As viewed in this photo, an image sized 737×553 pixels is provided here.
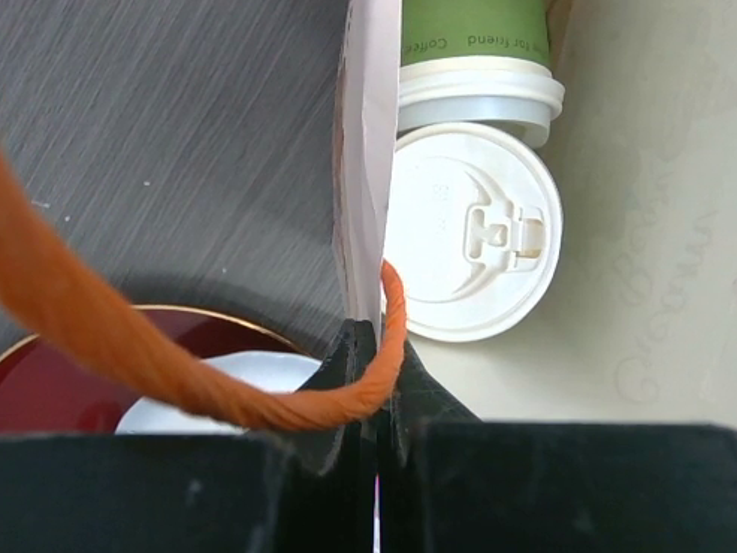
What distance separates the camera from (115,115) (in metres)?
0.357

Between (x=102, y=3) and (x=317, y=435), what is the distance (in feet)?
1.140

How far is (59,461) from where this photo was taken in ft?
0.112

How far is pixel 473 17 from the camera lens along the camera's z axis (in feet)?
0.779

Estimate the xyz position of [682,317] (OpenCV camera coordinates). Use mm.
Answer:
(109, 14, 200)

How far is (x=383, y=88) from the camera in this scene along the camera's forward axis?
132 mm

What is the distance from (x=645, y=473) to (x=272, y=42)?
0.358m

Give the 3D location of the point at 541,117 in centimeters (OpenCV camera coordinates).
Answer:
(7.3, -6.7, 24.2)

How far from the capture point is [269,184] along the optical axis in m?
0.376

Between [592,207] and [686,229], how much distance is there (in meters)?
0.059

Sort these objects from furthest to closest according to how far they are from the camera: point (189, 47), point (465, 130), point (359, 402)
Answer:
point (189, 47) > point (465, 130) > point (359, 402)

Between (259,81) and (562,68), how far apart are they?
177 mm

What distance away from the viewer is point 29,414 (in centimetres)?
41.2

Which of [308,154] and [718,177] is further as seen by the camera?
[308,154]

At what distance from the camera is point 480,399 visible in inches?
9.38

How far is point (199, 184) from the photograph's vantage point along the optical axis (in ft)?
1.224

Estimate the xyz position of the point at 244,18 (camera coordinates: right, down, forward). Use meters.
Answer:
(-0.073, -0.152, 0.344)

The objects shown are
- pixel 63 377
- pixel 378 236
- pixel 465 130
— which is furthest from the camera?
pixel 63 377

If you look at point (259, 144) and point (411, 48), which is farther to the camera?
point (259, 144)

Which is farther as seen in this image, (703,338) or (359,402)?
(703,338)

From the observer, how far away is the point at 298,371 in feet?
1.232

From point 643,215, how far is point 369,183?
13.6 cm

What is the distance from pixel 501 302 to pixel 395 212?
5.5cm
